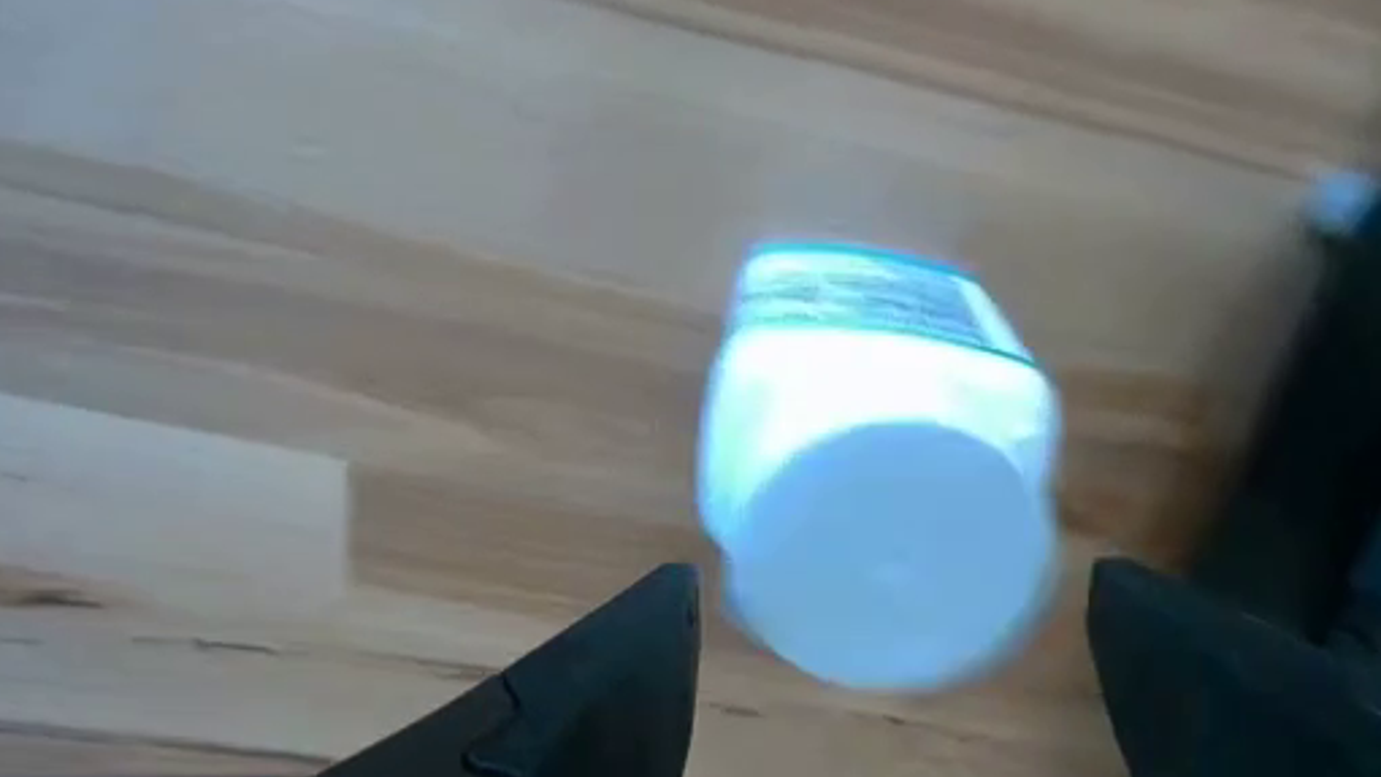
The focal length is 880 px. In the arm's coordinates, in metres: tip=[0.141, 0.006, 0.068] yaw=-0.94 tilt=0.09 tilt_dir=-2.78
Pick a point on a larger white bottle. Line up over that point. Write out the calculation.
Larger white bottle: at (886, 502)
Spot straight below the gripper: (906, 597)
Error right in the image: about -0.003 m
Error up in the image: about 0.015 m
Image right, in the arm's axes = (cos(yaw), sin(yaw)) = (cos(-0.94), sin(-0.94)) = (0.590, -0.808)
Image up, in the arm's axes = (-sin(yaw), cos(yaw)) = (0.808, 0.590)
Move = error right * image right + error up * image up = -0.003 * (0.590, -0.808) + 0.015 * (0.808, 0.590) = (0.010, 0.011) m
Target = tip + move = (0.141, 0.006) + (0.010, 0.011) = (0.151, 0.017) m
Distance to move = sqrt(0.010^2 + 0.011^2) = 0.015 m
Lined up before moving (within 0.02 m)? 0.015 < 0.02, so yes
